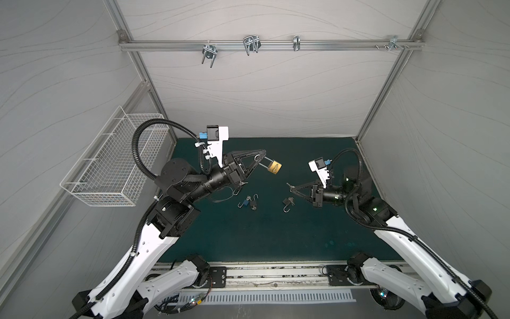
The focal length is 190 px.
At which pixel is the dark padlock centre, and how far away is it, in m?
(253, 206), 0.942 m
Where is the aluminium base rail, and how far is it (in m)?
(292, 276), 0.770 m
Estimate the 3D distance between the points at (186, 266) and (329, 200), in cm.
50.0
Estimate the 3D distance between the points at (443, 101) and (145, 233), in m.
1.04
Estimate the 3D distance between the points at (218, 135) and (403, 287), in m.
0.62
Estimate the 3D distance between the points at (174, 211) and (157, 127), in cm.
45.3
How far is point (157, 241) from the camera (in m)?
0.39
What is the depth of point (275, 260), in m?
0.79
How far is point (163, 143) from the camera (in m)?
0.78
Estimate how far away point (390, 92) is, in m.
1.00
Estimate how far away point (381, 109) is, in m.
1.08
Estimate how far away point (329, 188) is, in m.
0.60
